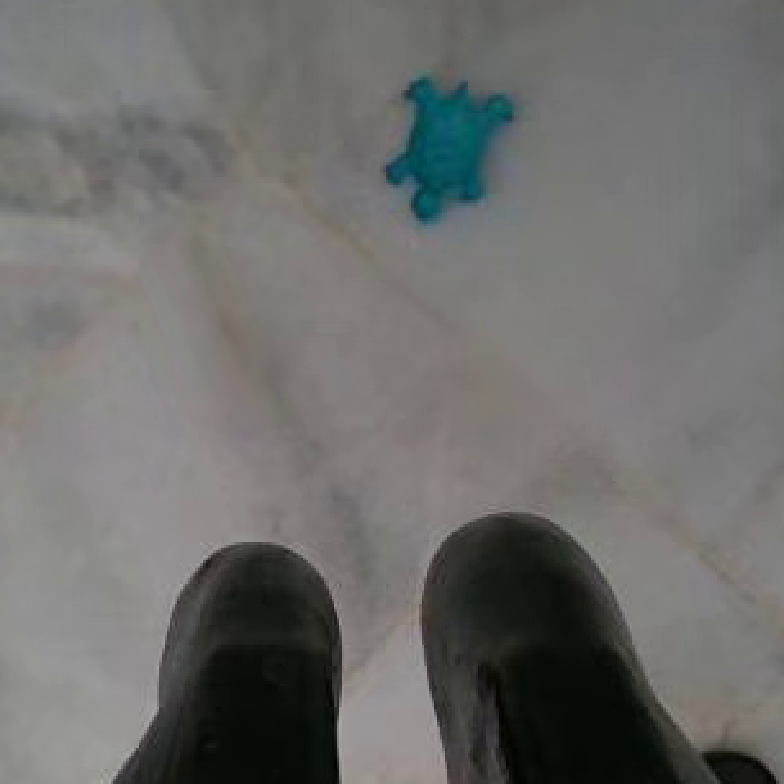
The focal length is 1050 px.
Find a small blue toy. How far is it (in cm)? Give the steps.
Position in the image: (453, 129)
Edges: (423, 219), (465, 86)
Size in the image = √((465 - 423)² + (219 - 86)²) = 139 px
Actual size ≈ 8.9 cm
Depth = focal length × actual size / size in the image = 1050 × 8.9 / 139 = 67.2 cm
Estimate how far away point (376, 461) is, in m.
0.688
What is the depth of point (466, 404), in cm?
67.6
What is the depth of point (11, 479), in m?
0.752
